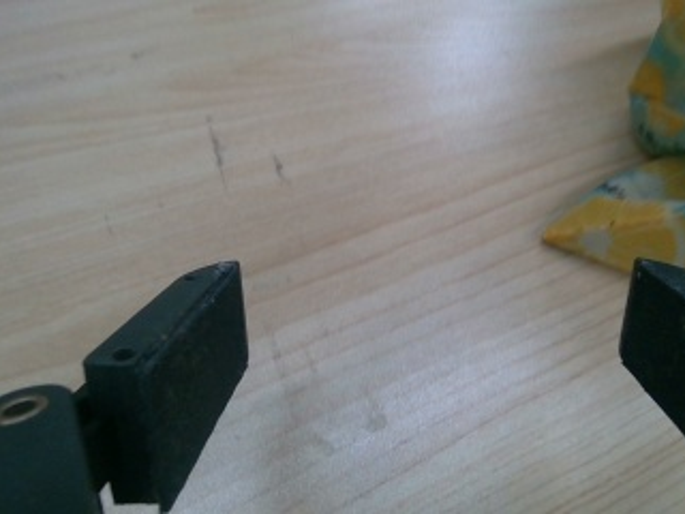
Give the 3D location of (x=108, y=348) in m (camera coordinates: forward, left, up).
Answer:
(0.068, 0.033, -0.013)

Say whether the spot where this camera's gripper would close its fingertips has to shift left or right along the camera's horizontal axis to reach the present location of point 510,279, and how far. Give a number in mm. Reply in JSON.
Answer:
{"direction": "right", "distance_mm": 37}

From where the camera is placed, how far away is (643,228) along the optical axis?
0.138 metres

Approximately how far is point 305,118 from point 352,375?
11.3 cm

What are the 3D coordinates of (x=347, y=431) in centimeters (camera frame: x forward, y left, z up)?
(13.1, -0.2, -4.9)

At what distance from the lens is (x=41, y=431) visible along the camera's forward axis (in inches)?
2.28

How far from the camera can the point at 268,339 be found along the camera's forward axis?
147 mm

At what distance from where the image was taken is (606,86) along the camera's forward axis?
7.89 inches

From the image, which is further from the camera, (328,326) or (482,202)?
(482,202)

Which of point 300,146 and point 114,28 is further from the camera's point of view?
point 114,28

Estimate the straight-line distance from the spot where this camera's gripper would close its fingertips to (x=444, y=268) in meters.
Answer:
0.047

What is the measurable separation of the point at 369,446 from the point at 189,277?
71 millimetres

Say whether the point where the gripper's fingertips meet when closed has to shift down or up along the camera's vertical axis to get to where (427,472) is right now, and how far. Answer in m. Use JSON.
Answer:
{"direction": "down", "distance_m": 0.051}

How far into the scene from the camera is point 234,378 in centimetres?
9.6

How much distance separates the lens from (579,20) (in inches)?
8.94

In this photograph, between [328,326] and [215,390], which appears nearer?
[215,390]

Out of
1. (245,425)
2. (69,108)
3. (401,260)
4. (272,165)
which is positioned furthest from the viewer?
(69,108)

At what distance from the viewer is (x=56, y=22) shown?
243 millimetres

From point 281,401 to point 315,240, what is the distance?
0.056m

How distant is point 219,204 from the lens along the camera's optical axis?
0.177 metres

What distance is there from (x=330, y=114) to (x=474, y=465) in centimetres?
14.5

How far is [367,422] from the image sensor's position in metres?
0.132

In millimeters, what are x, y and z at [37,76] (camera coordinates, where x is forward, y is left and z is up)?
(222, 137, 82)

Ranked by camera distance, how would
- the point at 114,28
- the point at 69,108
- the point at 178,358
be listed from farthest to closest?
1. the point at 114,28
2. the point at 69,108
3. the point at 178,358

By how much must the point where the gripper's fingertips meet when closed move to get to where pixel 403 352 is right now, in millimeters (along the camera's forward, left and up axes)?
(30, 1, -22)

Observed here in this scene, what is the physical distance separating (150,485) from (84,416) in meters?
0.013

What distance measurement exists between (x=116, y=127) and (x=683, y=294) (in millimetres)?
207
